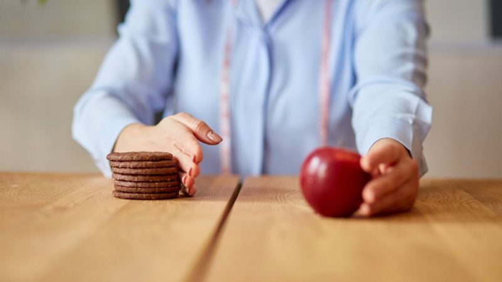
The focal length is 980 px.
| the stack of cookie at pixel (144, 175) observed depth | 110.8 centimeters |
| dist the stack of cookie at pixel (144, 175) to the chocolate cookie at pixel (144, 164) | 1.7 centimeters |
| the chocolate cookie at pixel (144, 164) z distance from camera | 109.8 centimeters |
| viewer distance to the point at (389, 204) | 101.2 centimeters |
| farther object (the red apple at pixel (333, 181) | the point at (287, 98)) | the point at (287, 98) |
| distance camera to the point at (268, 118) | 158.2 centimeters |
| depth to the point at (127, 166) | 110.5 centimeters |
